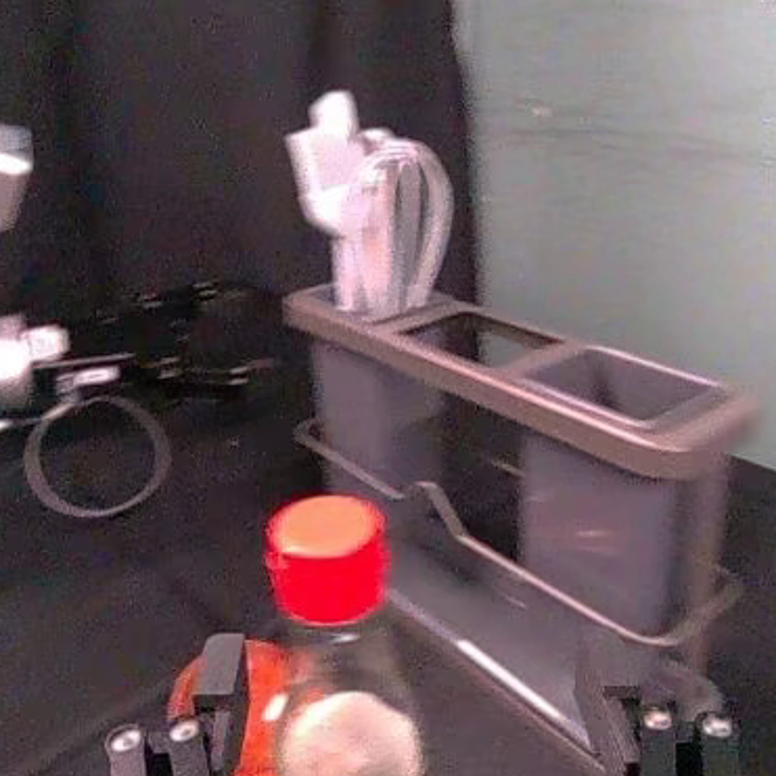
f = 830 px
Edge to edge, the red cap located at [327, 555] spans 32mm.
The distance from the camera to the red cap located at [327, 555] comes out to 212mm.
